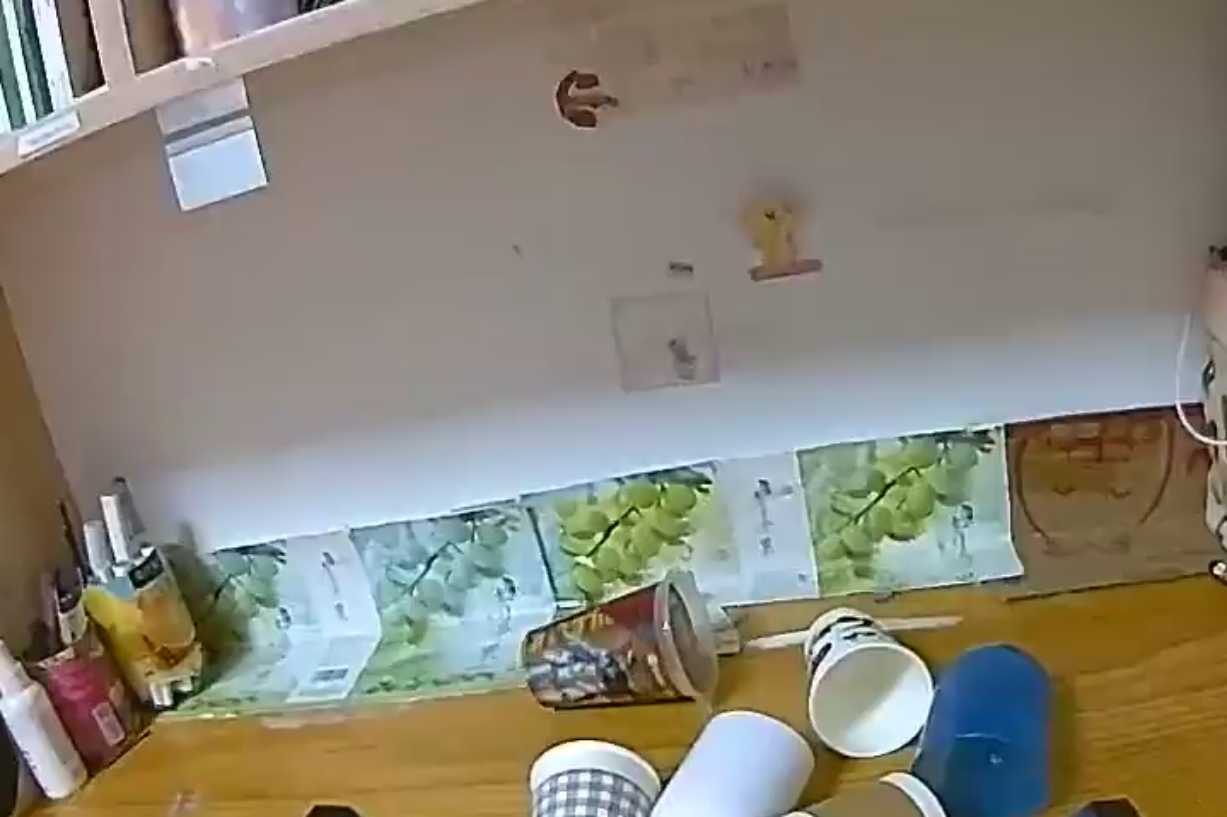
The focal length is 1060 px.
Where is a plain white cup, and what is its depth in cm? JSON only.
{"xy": [731, 797], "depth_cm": 52.3}
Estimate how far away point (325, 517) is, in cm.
80.9
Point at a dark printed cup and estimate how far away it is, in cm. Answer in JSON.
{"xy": [623, 648], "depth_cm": 65.1}
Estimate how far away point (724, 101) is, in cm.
66.5
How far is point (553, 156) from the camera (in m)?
0.68
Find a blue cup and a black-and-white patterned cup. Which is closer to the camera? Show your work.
Blue cup: at (985, 730), depth ≈ 51.5 cm
Black-and-white patterned cup: at (869, 681), depth ≈ 60.2 cm
Comparison: 51.5 < 60.2
Answer: blue cup
